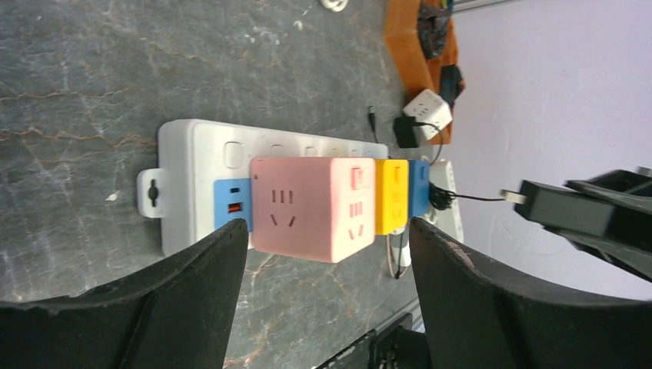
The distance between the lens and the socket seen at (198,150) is 0.173m.
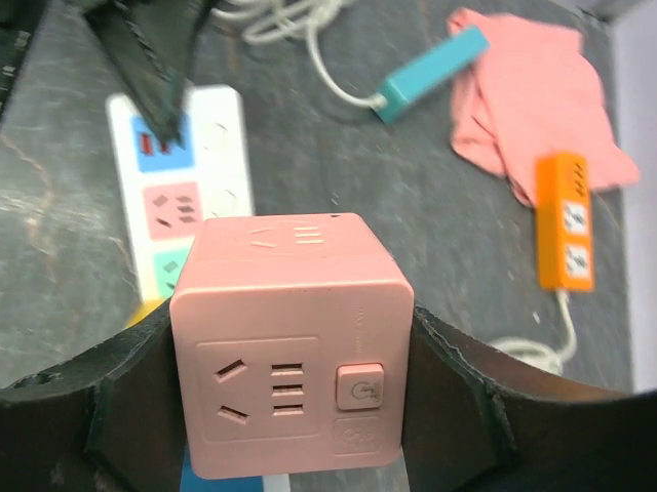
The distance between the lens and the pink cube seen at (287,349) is 0.108m.
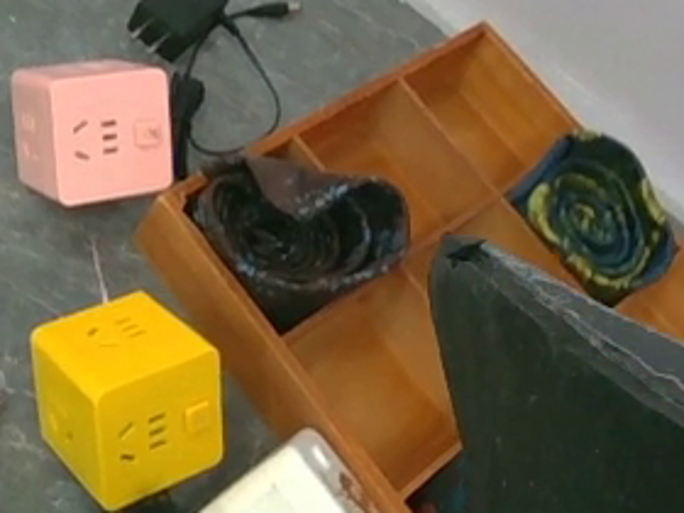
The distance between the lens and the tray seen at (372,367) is 0.543m.
